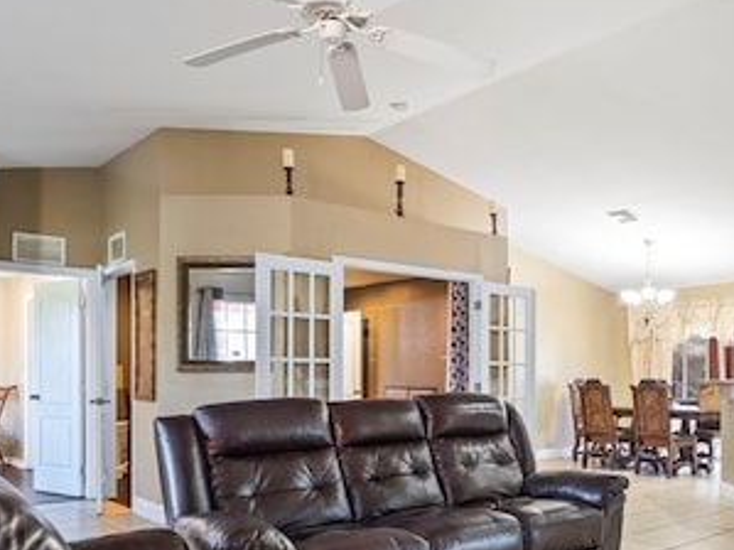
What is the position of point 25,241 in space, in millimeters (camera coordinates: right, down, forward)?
(-2713, -216, 6558)

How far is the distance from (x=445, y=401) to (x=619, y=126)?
2.97 metres

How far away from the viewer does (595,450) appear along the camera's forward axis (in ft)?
27.1

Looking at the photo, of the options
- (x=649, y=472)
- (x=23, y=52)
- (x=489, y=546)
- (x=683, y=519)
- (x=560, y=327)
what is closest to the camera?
(x=489, y=546)

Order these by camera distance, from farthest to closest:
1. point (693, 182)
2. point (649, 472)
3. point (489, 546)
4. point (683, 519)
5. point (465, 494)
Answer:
point (649, 472), point (693, 182), point (683, 519), point (465, 494), point (489, 546)

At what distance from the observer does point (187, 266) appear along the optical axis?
575cm

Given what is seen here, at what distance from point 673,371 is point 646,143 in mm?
4751

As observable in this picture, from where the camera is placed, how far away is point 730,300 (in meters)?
8.83

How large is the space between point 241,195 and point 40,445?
340 cm

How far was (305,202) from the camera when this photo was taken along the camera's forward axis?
597cm

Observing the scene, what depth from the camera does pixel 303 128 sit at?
20.0 feet

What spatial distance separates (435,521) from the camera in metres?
3.03

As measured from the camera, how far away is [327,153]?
632 cm

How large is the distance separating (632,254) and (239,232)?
4.85 m

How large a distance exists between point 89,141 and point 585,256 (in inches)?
217

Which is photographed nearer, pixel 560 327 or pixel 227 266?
pixel 227 266

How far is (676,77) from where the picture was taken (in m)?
4.82

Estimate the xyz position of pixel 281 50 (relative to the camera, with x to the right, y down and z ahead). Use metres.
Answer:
(-0.44, -1.23, 4.42)

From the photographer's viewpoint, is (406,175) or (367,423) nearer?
(367,423)

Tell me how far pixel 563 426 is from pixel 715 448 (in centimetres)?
202

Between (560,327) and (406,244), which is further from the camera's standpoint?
(560,327)

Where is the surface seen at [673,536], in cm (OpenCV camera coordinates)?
(209, 178, 454)

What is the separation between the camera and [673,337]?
9437 millimetres
